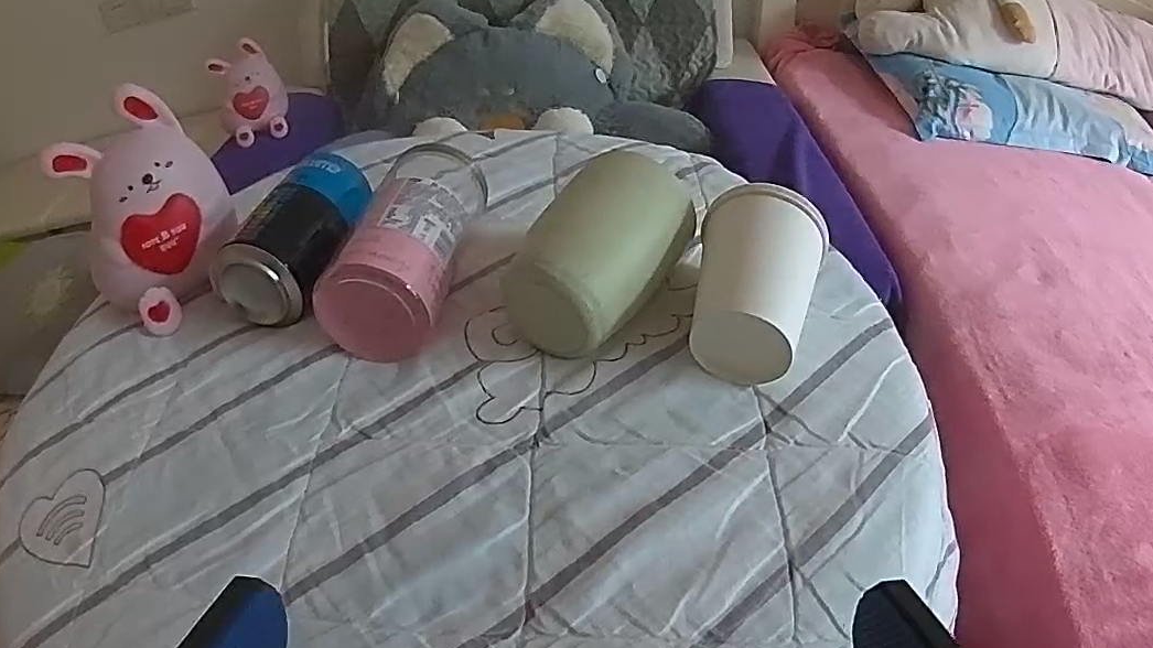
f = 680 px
- After a horizontal flip of the picture, which one should I tell a viewer is the rightmost, the grey plush cat or the white paper cup at (756,284)?
= the grey plush cat
- If the arm adds an item to the right end of the row formed by the pink plush rabbit and the grey plush cat, which one does it go next to, the grey plush cat or the pink plush rabbit?
= the grey plush cat
- Pushing the green cup at (596,268) in a straight line until it touches the pink tumbler: which way does the green cup at (596,268) travel in the camera's view, left or right?
= left
- Comparing closeness to the camera, which of these claims is accurate: the white paper cup at (756,284) is nearer or the grey plush cat is nearer?
= the white paper cup is nearer
- Suppose the image were accidentally flipped horizontally. Would the white paper cup at (756,284) then show up to the left or right of the pink tumbler?
= left
- To crop the pink plush rabbit out of this picture while leaving the green cup at (596,268) in, which edge, right or left, should the crop come from?
= left
